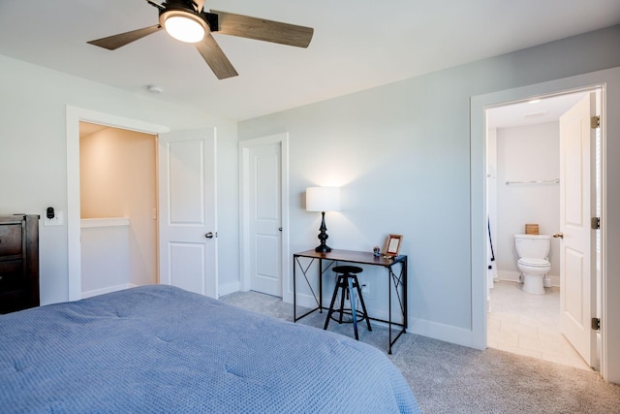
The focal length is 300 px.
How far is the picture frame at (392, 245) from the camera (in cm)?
278.0
